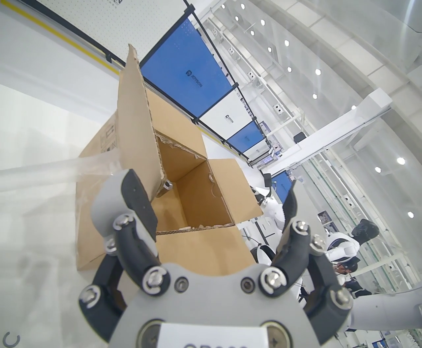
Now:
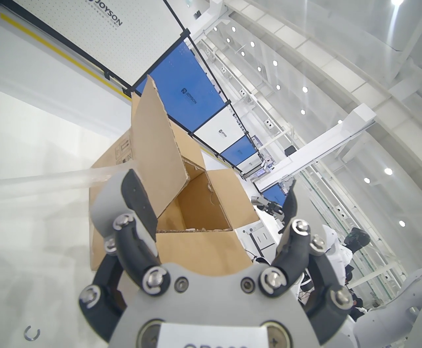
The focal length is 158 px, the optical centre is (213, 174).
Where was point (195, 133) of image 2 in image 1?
[200, 118]
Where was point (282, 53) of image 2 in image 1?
[294, 33]
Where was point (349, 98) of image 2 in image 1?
[365, 82]
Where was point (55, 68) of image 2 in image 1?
[54, 51]
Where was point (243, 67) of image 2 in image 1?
[252, 47]
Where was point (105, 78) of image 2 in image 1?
[107, 61]
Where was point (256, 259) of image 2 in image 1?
[260, 246]
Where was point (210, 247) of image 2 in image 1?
[206, 248]
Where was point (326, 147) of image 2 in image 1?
[338, 134]
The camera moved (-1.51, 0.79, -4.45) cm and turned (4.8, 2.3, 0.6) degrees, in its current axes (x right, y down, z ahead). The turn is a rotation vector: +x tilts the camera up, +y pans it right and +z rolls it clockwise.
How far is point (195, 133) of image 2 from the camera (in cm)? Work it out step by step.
Same point in image 1: (200, 118)
Lens distortion: small
With the camera's turn undone = (200, 118) rotated by (-4.8, -2.3, -0.6) degrees = (193, 132)
Parallax in x = 193 - 195 = -2 px, too small to triangulate
Depth by eye ≈ 335.8 cm
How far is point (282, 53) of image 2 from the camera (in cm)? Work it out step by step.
Same point in image 1: (294, 33)
Lens distortion: too large to triangulate
Depth by eye ≈ 549.2 cm
